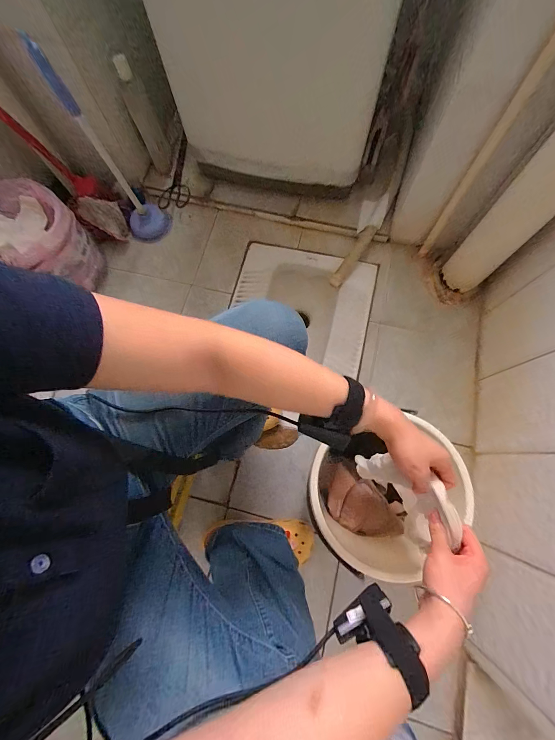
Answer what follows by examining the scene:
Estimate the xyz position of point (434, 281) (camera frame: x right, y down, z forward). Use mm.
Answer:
(489, -275, 925)

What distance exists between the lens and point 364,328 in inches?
34.82

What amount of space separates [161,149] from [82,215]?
376 millimetres

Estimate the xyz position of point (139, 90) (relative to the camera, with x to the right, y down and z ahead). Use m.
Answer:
(-0.389, -0.788, 0.834)

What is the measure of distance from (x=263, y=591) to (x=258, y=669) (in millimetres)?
166

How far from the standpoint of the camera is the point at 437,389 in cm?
81.4

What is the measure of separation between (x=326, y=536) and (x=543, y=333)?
24.93 inches

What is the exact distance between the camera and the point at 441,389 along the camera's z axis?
812 millimetres

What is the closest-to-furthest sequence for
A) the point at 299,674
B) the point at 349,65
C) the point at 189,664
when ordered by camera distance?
the point at 299,674 → the point at 189,664 → the point at 349,65

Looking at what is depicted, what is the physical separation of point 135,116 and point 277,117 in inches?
22.55

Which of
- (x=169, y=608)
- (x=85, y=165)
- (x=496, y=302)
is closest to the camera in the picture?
(x=169, y=608)

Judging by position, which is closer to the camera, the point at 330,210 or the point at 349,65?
the point at 349,65

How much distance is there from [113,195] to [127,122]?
223 millimetres

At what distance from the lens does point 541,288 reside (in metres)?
0.674

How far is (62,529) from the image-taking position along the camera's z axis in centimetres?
22.1

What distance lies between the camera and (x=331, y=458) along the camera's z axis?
724 mm

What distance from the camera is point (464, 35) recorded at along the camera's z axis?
2.061ft

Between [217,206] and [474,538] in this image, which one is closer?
[474,538]

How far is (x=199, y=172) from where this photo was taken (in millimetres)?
976

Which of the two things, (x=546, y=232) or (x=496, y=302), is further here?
(x=496, y=302)

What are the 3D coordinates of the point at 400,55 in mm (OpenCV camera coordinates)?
(341, -870, 819)

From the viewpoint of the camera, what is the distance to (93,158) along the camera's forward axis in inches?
33.41

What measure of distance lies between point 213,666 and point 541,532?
1.902ft
